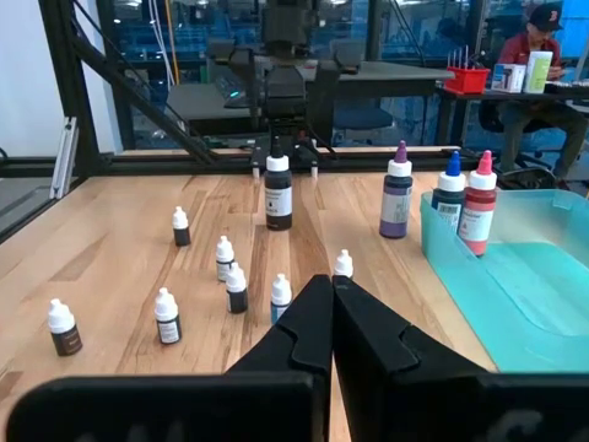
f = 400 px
**Find a blue bottle. Give the pixel, then the depth in millimetres.**
(452, 198), 427 millimetres

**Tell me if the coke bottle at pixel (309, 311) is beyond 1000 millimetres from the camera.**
Coke bottle not visible

**Looking at this photo, is pixel (39, 129) farther from the camera than pixel (409, 166)?**
Yes

**Estimate the distance that separates pixel (520, 74) and pixel (226, 255).**
2386 millimetres

**Check whether the camera can see a red bottle.**
Yes

